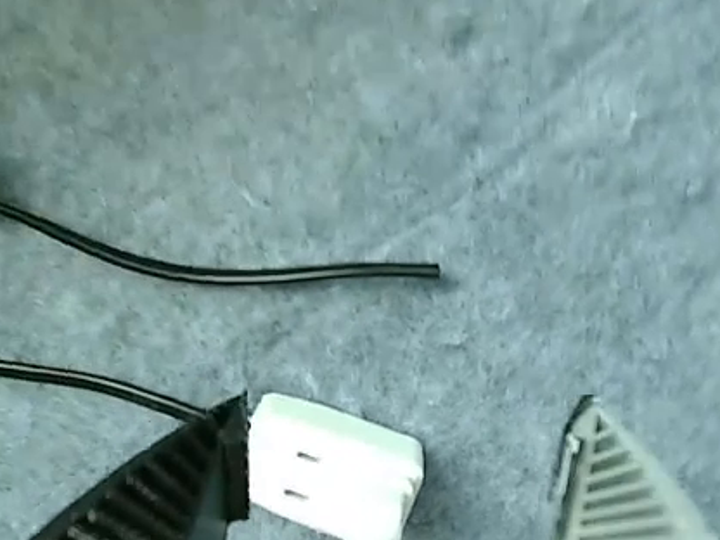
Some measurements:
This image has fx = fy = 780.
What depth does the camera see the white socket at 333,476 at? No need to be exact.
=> 207 mm
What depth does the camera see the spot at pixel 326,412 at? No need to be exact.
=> 218 mm
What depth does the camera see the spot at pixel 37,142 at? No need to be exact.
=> 217 mm
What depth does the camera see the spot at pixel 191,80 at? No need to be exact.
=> 215 mm
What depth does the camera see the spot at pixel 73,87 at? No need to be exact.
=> 215 mm
